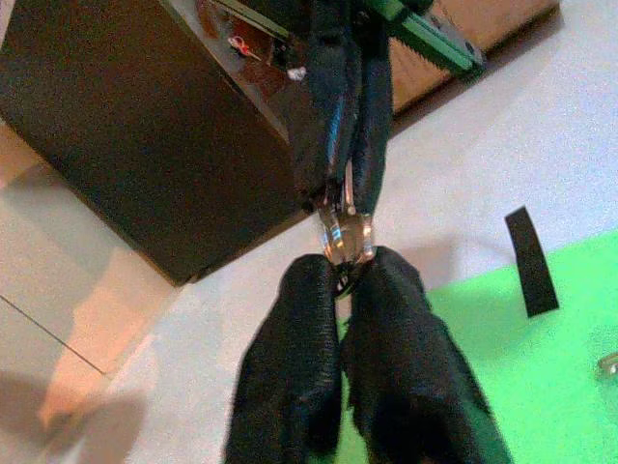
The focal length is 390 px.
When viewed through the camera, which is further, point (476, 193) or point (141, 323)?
point (141, 323)

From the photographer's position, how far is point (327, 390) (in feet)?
0.199

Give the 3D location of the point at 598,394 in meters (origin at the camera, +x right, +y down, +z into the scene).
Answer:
(0.130, 0.074, 0.173)

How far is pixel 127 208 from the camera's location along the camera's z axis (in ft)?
2.773

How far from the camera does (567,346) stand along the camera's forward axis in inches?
7.85

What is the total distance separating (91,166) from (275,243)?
0.445 meters

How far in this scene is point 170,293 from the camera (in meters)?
0.904

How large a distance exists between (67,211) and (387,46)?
905mm

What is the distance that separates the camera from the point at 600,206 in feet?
0.849

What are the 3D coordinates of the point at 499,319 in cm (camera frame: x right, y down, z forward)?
(12.0, 5.7, 24.2)

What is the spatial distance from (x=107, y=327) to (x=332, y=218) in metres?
0.834

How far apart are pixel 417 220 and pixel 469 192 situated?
0.058 m

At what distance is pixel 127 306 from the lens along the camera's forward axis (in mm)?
830

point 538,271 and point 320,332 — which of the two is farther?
point 538,271

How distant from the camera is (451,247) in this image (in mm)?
333

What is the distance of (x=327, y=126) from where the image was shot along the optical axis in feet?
0.308

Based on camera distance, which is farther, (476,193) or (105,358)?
(105,358)

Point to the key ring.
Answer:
(345,235)
